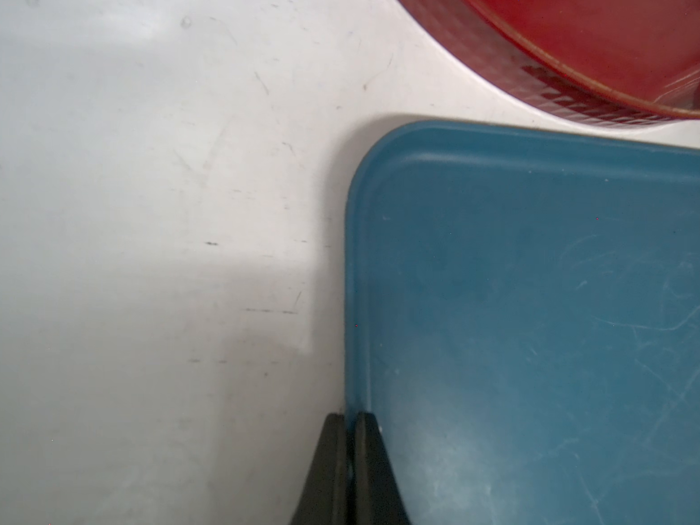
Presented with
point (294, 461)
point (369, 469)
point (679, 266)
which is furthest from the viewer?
point (679, 266)

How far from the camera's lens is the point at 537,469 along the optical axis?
105 mm

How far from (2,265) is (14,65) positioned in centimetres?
5.8

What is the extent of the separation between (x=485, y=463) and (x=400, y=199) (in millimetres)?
89

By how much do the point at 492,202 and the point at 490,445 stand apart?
0.081m

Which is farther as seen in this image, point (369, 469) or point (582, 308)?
point (582, 308)

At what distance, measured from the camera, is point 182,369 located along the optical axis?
0.093 meters

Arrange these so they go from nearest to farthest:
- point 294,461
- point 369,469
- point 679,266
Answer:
point 369,469 → point 294,461 → point 679,266

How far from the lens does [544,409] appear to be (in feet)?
0.354

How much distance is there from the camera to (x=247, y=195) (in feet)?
0.332

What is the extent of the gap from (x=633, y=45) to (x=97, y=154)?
23.0 cm

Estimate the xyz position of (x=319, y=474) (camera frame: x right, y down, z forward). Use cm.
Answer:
(-0.7, 4.5, 6.9)

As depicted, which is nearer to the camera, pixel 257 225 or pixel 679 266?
pixel 257 225

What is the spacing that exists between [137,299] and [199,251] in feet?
0.071

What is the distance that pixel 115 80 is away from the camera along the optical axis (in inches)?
3.82

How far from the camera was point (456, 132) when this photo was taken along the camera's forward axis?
110mm

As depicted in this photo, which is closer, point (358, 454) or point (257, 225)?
point (358, 454)

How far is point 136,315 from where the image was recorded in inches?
3.62

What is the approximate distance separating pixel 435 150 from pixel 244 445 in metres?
0.114

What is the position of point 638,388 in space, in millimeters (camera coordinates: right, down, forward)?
(111, 45, 115)

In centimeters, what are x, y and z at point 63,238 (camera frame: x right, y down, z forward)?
(-8.4, -0.7, 9.0)

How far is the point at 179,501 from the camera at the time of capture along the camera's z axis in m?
0.090

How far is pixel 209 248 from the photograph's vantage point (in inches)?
3.84
